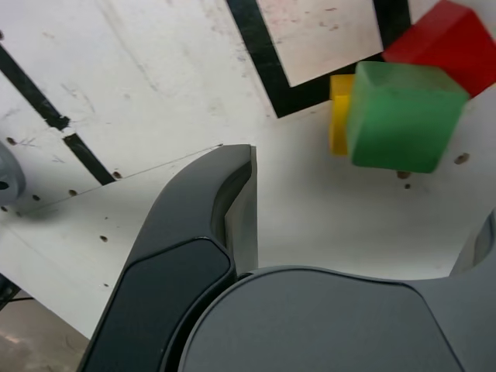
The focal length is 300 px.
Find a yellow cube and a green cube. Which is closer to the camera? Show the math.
Yellow cube: at (342, 83), depth ≈ 19.0 cm
Green cube: at (405, 108), depth ≈ 12.9 cm
Depths: 12.9 < 19.0
Closer to the camera: green cube
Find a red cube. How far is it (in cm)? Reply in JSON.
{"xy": [448, 39], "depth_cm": 14.8}
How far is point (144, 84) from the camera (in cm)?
22.8
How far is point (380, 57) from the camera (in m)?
0.19
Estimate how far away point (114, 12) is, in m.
0.20
